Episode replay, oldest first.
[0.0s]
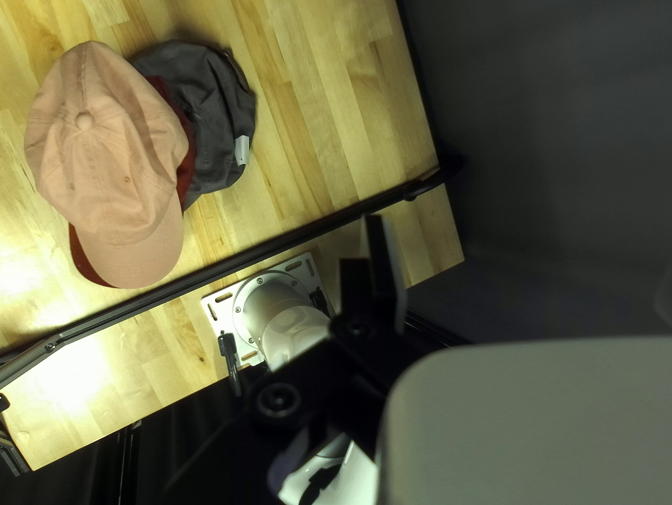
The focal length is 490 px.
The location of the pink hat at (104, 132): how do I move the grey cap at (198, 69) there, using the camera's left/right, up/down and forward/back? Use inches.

Left 3.0in, down 4.0in and back 3.7in

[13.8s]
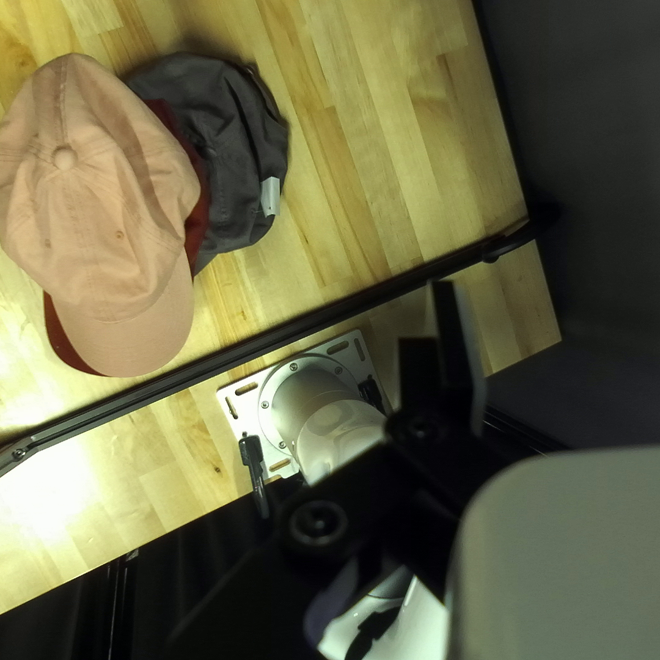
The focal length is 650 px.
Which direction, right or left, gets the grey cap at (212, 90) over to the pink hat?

Left

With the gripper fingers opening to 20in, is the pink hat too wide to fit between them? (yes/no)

No

